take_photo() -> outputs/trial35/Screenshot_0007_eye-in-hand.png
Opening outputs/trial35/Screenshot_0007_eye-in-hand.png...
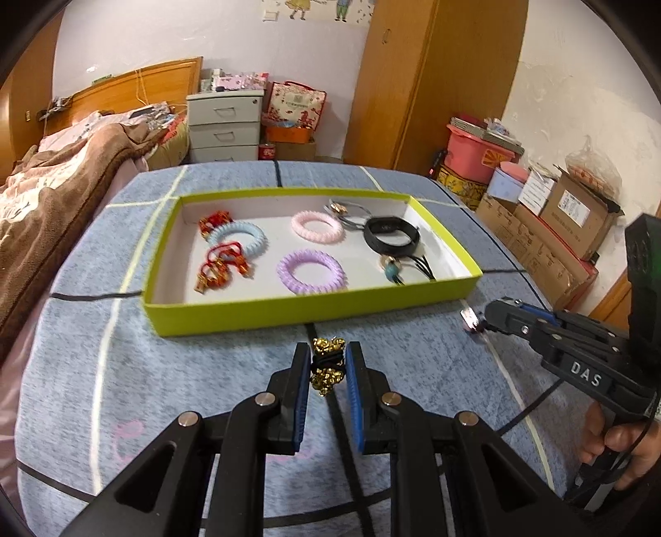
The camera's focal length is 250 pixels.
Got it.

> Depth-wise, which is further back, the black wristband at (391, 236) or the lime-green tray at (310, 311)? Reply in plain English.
That's the black wristband.
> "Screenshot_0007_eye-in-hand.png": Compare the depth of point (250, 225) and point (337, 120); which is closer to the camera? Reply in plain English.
That's point (250, 225).
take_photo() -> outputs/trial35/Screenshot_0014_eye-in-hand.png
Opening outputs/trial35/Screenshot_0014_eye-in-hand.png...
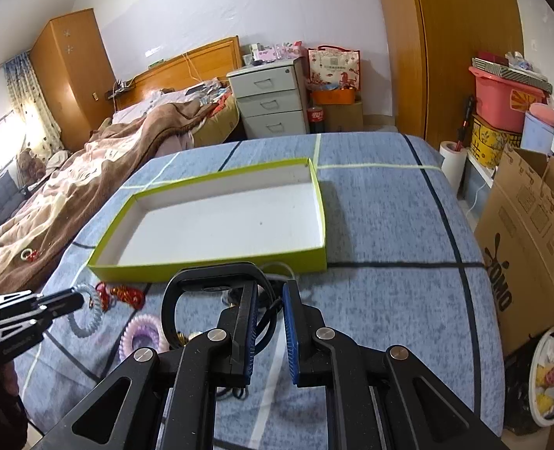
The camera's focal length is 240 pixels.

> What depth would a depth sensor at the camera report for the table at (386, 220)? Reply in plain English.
Looks like 22.9 cm.
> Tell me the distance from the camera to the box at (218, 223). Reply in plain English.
27.6 cm.
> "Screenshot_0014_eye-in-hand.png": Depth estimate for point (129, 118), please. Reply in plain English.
It's roughly 154.6 cm from the lens.
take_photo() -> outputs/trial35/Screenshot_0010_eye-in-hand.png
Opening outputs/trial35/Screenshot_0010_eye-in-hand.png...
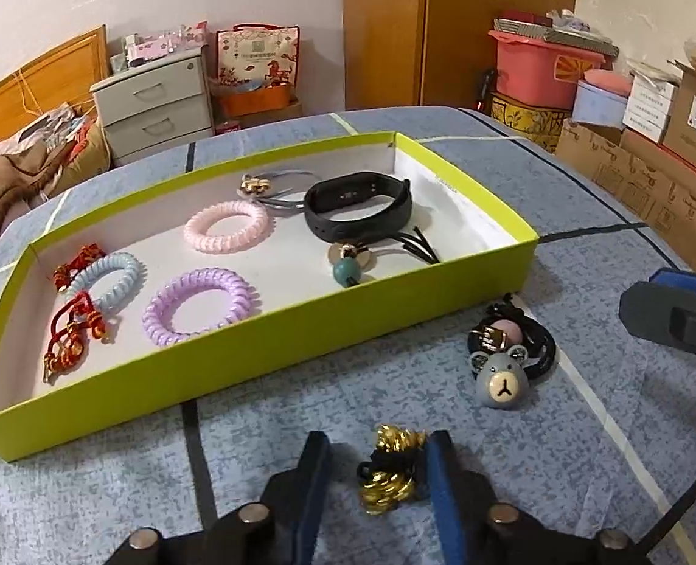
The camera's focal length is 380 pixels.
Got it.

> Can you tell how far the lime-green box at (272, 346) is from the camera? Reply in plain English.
Close to 13.0 cm.
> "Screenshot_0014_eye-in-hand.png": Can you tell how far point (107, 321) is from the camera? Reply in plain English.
Maybe 19.8 cm.
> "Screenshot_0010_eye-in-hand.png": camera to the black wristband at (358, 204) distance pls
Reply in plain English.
I'd say 23.3 cm.
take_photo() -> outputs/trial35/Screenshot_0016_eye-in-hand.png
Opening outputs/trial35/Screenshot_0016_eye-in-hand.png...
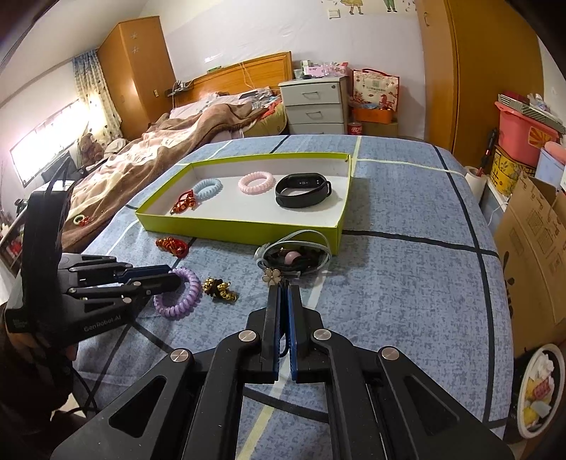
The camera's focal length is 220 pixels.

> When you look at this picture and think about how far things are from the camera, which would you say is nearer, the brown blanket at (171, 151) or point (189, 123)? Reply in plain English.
The brown blanket at (171, 151).
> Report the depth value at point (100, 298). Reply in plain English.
Approximately 11.9 cm.
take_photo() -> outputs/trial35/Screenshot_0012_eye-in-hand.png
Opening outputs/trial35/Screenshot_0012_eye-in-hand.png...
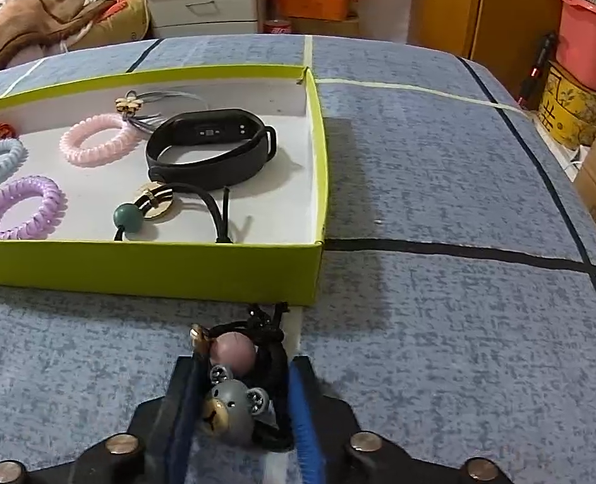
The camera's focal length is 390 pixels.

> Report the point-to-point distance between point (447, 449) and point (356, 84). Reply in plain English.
Roughly 25.1 cm.
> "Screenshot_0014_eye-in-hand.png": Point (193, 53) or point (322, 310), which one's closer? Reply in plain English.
Going with point (322, 310).
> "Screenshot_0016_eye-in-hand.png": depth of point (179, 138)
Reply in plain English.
That's 102.0 cm.
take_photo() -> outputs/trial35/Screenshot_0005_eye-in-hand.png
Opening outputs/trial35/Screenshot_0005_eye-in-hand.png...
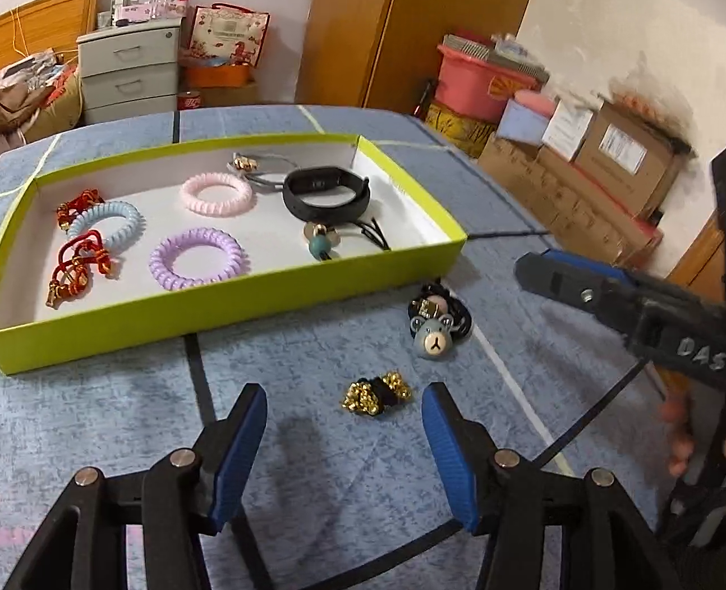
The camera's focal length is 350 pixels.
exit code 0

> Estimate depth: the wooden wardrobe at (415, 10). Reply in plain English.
Estimated at 79.2 cm.
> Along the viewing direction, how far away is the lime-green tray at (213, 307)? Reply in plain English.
Around 14.2 cm.
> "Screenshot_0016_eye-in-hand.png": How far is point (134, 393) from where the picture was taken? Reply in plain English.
4.0 cm, roughly.
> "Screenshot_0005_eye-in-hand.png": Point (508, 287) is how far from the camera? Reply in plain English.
Its depth is about 23.6 cm.
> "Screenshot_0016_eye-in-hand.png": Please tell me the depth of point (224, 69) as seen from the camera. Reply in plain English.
It's roughly 152.0 cm from the lens.
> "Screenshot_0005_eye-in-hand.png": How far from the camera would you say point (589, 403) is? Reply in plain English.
I'd estimate 18.0 cm.
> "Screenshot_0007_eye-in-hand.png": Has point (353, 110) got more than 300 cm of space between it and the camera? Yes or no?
No.
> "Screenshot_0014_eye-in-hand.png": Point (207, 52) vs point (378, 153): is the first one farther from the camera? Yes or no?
Yes.
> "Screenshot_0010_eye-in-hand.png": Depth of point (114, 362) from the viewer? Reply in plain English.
The camera is 14.8 cm from point (114, 362).
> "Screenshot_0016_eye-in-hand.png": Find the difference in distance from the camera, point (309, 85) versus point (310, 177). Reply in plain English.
Roughly 82.3 cm.
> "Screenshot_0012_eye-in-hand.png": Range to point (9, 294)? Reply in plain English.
Around 13.5 cm.
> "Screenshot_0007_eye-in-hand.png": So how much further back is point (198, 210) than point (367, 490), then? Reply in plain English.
13.1 cm farther.
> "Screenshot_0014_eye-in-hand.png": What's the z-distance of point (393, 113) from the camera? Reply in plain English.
149.0 cm.
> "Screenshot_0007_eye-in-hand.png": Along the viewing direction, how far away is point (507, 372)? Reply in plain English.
Its depth is about 17.1 cm.
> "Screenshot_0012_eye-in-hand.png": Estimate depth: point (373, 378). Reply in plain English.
Somewhere near 12.4 cm.
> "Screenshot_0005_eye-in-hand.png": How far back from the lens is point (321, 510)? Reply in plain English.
The camera is 11.3 cm from point (321, 510).
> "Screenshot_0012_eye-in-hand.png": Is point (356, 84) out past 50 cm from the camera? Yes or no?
No.
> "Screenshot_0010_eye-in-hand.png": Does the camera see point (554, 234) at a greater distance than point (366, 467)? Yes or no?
Yes.
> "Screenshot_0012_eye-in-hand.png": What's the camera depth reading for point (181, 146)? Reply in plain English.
It's 20.6 cm away.
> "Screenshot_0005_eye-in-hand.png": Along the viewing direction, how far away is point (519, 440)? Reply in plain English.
I'd estimate 15.3 cm.
